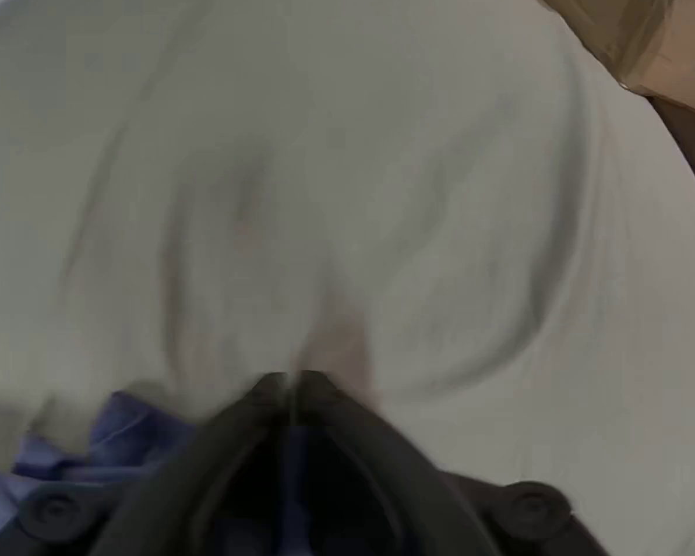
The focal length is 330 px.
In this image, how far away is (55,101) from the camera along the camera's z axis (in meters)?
0.151

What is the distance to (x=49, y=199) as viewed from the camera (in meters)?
0.129

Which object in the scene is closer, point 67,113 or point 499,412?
point 499,412

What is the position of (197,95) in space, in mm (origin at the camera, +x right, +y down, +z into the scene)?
(-84, -105, 156)

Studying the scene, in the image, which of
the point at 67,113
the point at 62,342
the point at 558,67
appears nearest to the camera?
the point at 62,342

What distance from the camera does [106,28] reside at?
0.180 metres

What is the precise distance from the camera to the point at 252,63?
167mm

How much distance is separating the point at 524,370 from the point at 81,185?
23.6 cm

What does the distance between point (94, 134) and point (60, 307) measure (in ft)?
0.352

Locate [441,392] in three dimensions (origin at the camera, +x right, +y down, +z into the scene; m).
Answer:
(0.038, 0.045, 0.124)

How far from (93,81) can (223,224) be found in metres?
0.171

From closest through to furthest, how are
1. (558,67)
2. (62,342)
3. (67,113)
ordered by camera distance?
1. (62,342)
2. (67,113)
3. (558,67)

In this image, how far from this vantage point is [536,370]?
129 mm

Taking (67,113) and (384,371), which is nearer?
(384,371)

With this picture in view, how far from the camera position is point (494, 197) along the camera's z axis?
0.499 feet

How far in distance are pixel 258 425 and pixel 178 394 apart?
0.054m

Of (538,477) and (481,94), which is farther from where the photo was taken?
(481,94)

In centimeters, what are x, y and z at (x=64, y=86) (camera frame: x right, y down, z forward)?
(-21.0, -14.2, 15.6)

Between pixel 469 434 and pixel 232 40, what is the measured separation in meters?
0.259

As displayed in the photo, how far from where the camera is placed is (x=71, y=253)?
0.403ft

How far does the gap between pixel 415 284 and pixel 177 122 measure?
0.148 meters

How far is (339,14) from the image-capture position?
0.192m

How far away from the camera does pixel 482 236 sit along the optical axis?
0.145 metres
